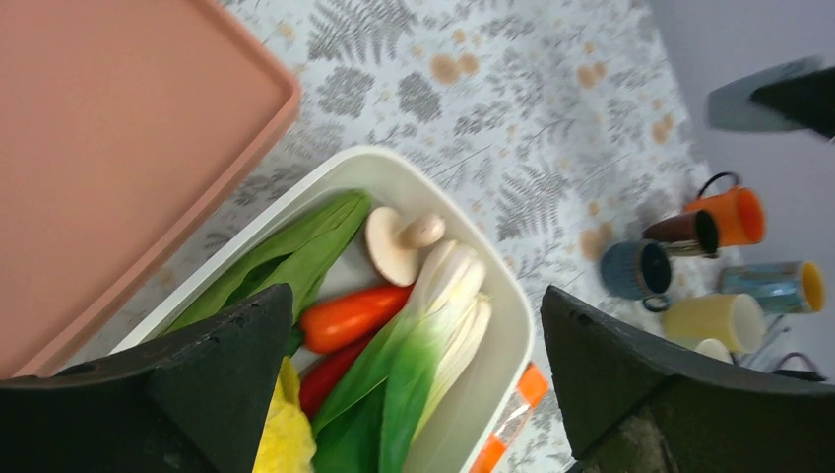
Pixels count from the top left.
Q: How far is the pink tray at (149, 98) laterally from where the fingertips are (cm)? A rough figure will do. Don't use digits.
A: Left twenty-three centimetres
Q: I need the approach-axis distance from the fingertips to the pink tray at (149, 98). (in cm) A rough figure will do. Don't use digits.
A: Twenty-four centimetres
